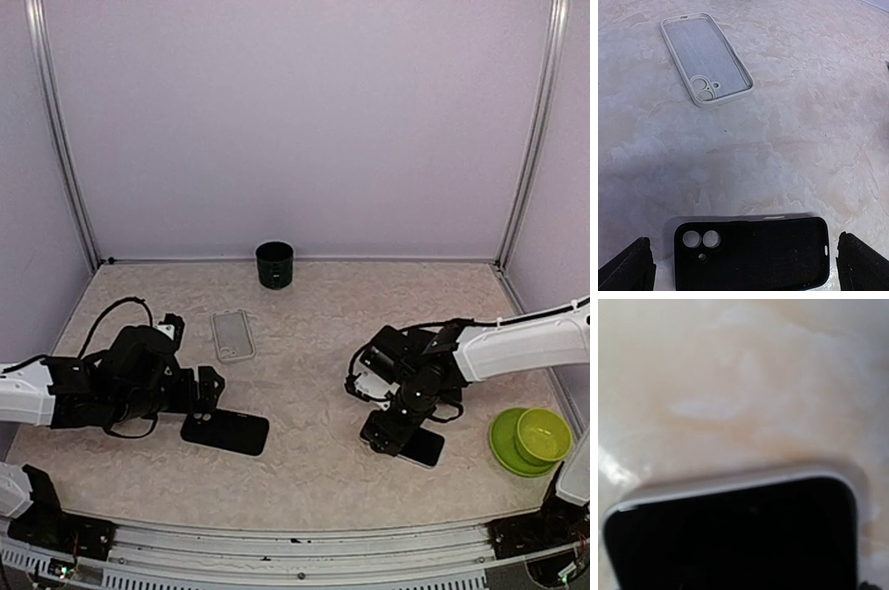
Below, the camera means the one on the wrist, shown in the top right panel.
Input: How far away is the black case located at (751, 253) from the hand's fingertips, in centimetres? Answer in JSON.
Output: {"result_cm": 11}
